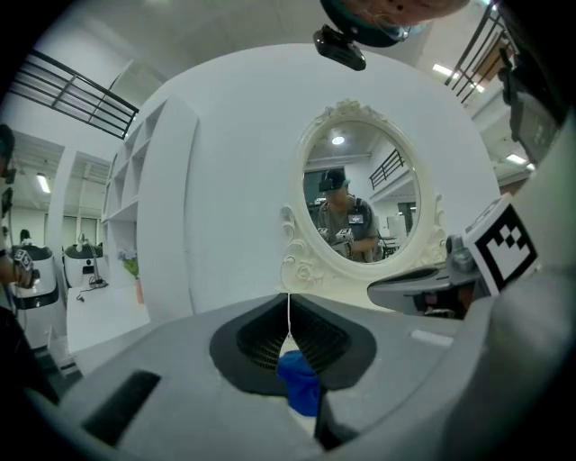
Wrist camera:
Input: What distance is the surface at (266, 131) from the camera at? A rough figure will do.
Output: approximately 0.55 metres
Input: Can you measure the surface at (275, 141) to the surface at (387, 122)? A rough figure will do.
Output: approximately 0.49 metres
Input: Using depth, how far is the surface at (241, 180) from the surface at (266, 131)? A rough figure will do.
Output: approximately 0.26 metres
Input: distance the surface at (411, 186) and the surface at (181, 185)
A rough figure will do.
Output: approximately 1.05 metres
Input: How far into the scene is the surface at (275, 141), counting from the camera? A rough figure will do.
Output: approximately 0.54 metres
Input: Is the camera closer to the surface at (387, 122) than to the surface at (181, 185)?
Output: yes
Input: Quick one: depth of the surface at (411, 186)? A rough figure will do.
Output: approximately 0.41 metres
